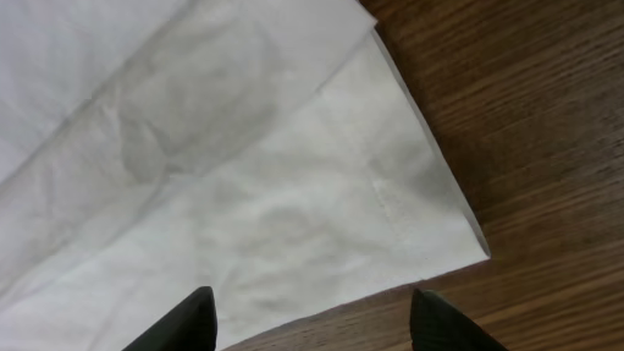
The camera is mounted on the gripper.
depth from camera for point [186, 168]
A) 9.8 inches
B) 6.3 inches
B

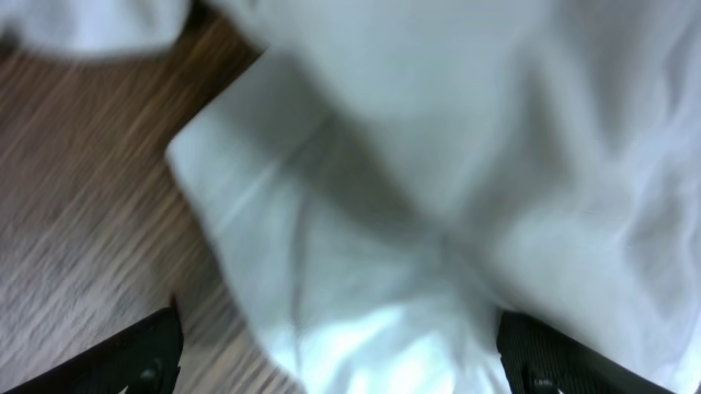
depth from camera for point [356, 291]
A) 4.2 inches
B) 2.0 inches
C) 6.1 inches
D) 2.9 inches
A

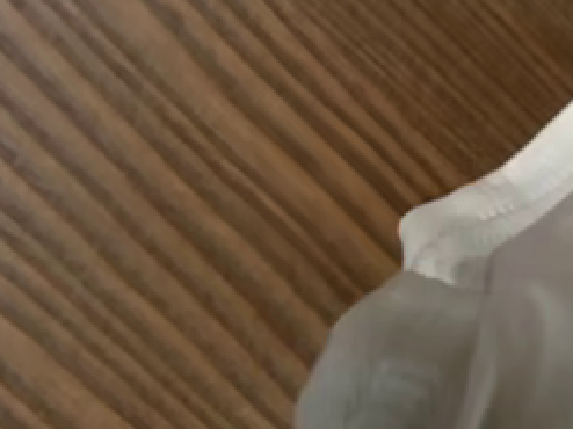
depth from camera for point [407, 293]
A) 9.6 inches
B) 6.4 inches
B

